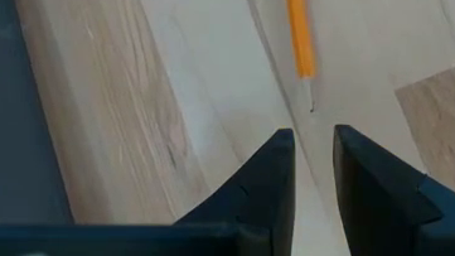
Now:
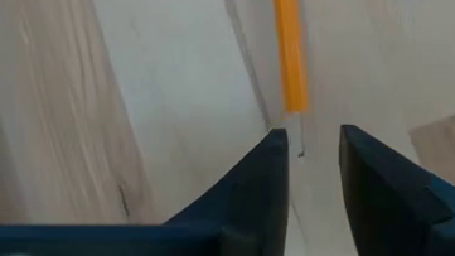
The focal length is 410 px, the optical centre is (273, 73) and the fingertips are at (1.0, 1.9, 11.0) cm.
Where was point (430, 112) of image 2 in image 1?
[411, 75]
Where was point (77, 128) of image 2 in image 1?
[133, 101]
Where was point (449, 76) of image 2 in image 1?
[424, 45]
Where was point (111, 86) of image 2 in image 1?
[159, 69]
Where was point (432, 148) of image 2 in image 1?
[414, 103]
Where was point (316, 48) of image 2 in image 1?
[320, 29]
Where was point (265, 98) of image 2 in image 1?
[280, 75]
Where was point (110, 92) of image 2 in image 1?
[158, 74]
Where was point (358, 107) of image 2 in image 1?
[355, 74]
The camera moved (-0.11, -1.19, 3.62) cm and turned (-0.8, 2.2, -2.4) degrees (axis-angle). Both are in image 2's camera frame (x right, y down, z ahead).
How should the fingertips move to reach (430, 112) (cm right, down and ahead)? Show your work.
Same point in image 1: (411, 75)
Lens distortion: small
Corrected for the turn = (411, 75) rotated by (0.8, -2.2, 2.4) degrees = (394, 75)
Disparity in y = 75 - 112 = -37 px
Pixels from centre = 75 - 73 = 2 px
Depth = (focal length * move down - pixels from centre * move ahead) / disparity = (410 * (-1.19) - 2 * 3.62) / (-37) = (-487.9 - 7.24) / (-37) = -495.14 / (-37) = 13.4 cm
Right of the camera = (x - centre x) * depth / focal length = (430 - 273) * 13.4 / 410 = 5.1 cm
Down from the camera = (y - centre y) * depth / focal length = (112 - 73) * 13.4 / 410 = 1.3 cm
From the fingertips = (right, down, depth) - fingertips = (5.1, 1.3, 13.4) - (1.0, 1.9, 11.0) = (4.1, -0.6, 2.4) cm
Between the fingers? no
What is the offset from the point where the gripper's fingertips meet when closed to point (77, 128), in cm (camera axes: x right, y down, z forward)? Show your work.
Same point in image 1: (133, 101)
Lens distortion: small
Corrected for the turn = (133, 101) rotated by (0.8, -2.2, 2.4) degrees = (114, 89)
Disparity in y = 89 - 128 = -39 px
Pixels from centre = 89 - 73 = 16 px
Depth = (focal length * move down - pixels from centre * move ahead) / disparity = (410 * (-1.19) - 16 * 3.62) / (-39) = (-487.9 - 57.92) / (-39) = -545.82 / (-39) = 14.0 cm
Right of the camera = (x - centre x) * depth / focal length = (77 - 273) * 14.0 / 410 = -6.7 cm
Down from the camera = (y - centre y) * depth / focal length = (128 - 73) * 14.0 / 410 = 1.9 cm
From the fingertips = (right, down, depth) - fingertips = (-6.7, 1.9, 14.0) - (1.0, 1.9, 11.0) = (-7.7, 0.0, 3.0) cm
Between the fingers? no
